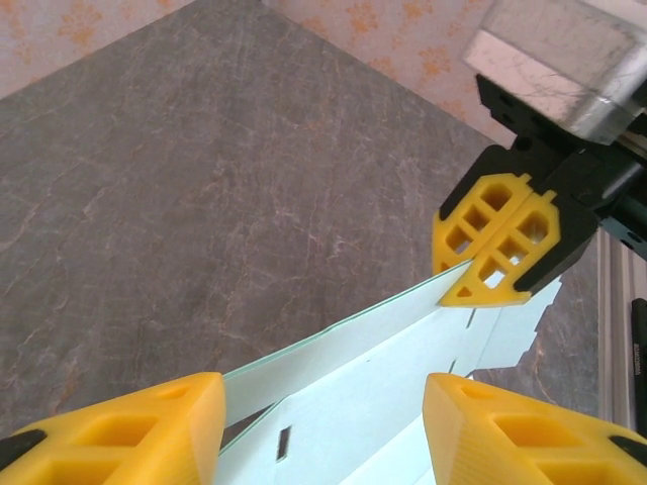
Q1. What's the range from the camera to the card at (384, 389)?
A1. 19.4 centimeters

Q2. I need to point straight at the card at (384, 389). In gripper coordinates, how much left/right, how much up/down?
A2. 3.0 centimeters to the right, 7.7 centimeters down

